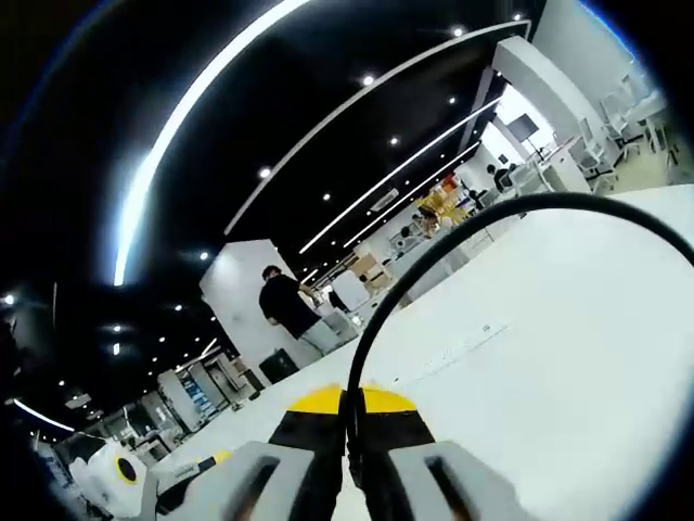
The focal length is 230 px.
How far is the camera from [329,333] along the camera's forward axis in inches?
92.41

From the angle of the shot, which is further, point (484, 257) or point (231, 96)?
point (231, 96)

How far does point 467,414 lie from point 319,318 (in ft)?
7.487

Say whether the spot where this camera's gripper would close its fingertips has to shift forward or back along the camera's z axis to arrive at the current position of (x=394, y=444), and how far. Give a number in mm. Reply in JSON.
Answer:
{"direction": "back", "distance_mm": 62}

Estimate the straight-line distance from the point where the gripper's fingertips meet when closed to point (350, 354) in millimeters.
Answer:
780

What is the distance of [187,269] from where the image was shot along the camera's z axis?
10.450ft

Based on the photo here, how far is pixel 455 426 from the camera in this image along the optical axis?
20.4 cm

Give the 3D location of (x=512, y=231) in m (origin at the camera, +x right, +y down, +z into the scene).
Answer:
(0.647, -0.176, 0.738)

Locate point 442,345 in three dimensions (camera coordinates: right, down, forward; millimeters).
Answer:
(187, 141, 422)

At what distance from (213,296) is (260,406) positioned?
2.660 metres

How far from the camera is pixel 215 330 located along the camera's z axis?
315.4 centimetres

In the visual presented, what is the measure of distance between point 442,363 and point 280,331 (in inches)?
107.37

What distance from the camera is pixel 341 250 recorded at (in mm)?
5477

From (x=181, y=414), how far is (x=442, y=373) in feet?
25.144

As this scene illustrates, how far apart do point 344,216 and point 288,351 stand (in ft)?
10.984

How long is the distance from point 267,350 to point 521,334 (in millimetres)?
3036

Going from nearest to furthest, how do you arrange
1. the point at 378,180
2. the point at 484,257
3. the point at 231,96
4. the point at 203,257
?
the point at 484,257
the point at 231,96
the point at 203,257
the point at 378,180

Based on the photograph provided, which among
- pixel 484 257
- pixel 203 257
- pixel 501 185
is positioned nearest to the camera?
pixel 484 257

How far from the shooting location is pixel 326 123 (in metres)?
2.188

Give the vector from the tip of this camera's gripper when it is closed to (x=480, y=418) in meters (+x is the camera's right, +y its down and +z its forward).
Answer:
(0.133, 0.103, 0.059)

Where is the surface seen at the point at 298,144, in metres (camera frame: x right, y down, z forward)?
(-0.595, -1.510, 2.290)

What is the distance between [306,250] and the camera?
17.934 feet

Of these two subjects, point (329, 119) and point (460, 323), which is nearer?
point (460, 323)

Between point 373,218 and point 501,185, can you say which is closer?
point 501,185

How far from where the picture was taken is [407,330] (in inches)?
26.54

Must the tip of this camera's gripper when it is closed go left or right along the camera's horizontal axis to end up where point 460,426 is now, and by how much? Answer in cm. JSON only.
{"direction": "right", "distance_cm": 11.5}

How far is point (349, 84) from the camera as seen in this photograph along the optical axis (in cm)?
204.9
